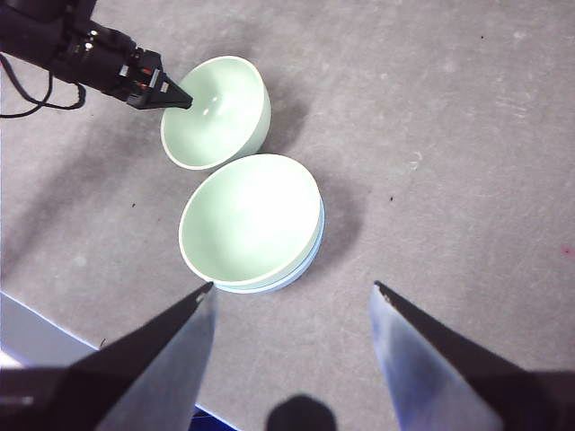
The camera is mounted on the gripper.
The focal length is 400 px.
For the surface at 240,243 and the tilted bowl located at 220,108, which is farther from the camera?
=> The tilted bowl located at 220,108 is the more distant one.
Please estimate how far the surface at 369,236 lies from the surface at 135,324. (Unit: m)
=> Just about 0.256 metres.
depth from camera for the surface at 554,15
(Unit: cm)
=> About 47.2 centimetres from the camera.
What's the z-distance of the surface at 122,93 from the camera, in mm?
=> It's about 416 millimetres away.
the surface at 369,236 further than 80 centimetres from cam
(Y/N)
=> N.
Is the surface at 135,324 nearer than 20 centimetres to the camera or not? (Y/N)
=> N.
